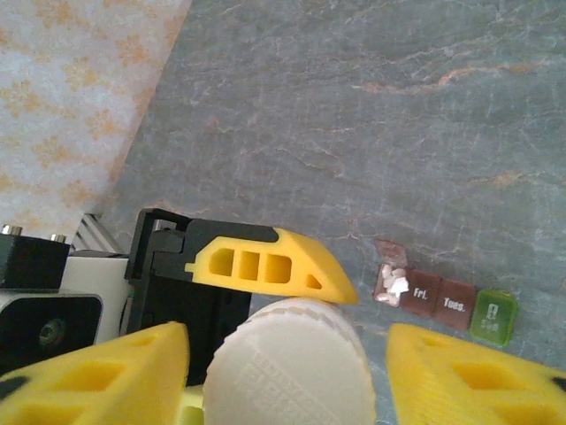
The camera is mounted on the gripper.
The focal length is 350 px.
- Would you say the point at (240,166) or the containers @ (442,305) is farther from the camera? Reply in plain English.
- Between the point at (240,166) and the containers @ (442,305), the greater distance from the camera belongs to the point at (240,166).
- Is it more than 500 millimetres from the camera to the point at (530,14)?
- No.
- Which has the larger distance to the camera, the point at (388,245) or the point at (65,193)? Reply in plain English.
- When the point at (388,245) and the point at (65,193) are compared by camera distance, the farther is the point at (65,193).
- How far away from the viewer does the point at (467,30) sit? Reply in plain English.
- The distance between the lens and the point at (467,30) is 332 millimetres.
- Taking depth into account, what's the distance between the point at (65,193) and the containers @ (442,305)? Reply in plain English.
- distance from the point at (65,193) to the containers @ (442,305) is roughly 655 millimetres
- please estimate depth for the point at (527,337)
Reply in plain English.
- The point at (527,337) appears at a camera distance of 280 millimetres.
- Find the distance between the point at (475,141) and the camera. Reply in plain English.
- The point at (475,141) sits 317 millimetres from the camera.
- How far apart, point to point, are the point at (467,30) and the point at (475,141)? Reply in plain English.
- The point at (475,141) lies at a distance from the point at (467,30) of about 111 millimetres.
